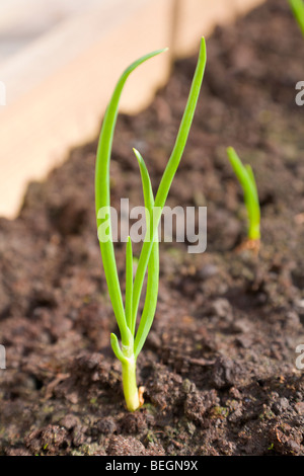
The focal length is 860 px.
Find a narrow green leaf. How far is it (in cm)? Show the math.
Pixel: (105, 193)
Edges: (122, 339), (134, 62)
Apparent size = sqrt((134 - 122)^2 + (339 - 62)^2) = 277 px
Real size ≈ 10.0 cm
Depth = focal length * real size / apparent size = 860 * 10.0 / 277 = 31.0 cm
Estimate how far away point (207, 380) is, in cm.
36.4
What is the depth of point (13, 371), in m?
0.395
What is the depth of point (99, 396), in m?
0.366
